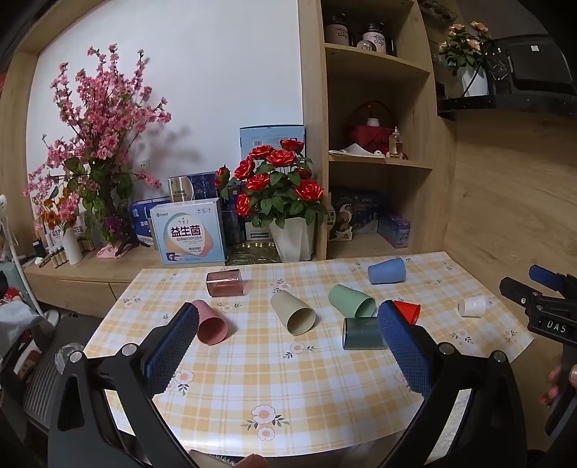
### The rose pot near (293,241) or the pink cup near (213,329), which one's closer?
the pink cup

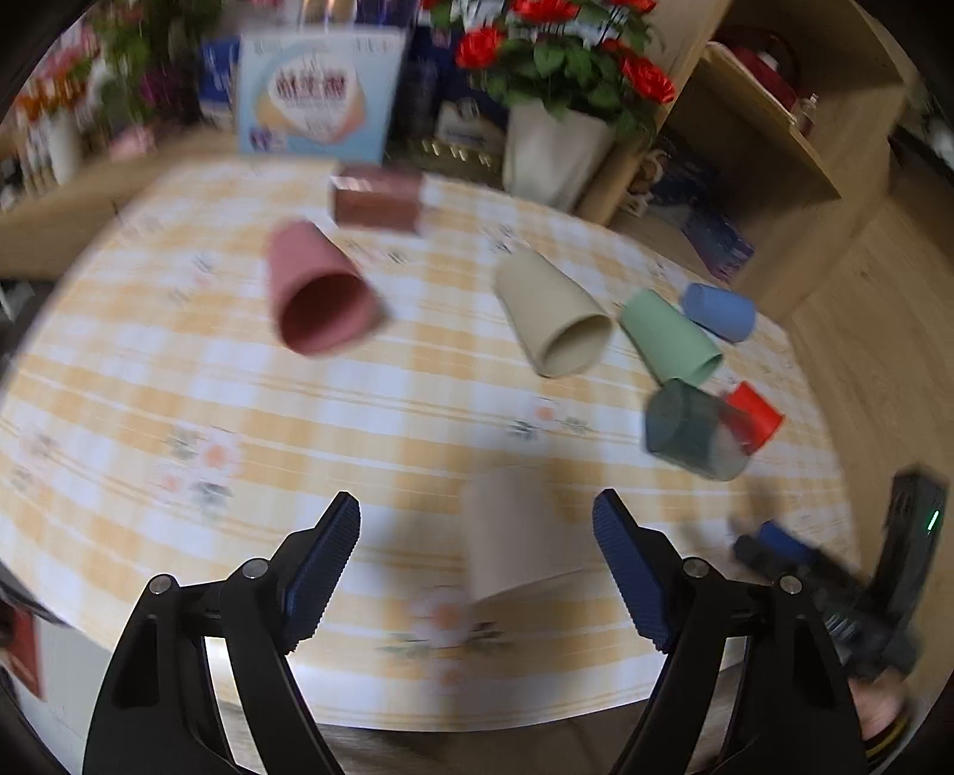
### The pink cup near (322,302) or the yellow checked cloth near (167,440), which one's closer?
the yellow checked cloth

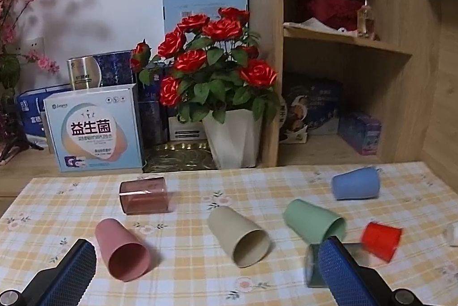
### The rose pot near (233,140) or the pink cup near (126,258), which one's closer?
the pink cup

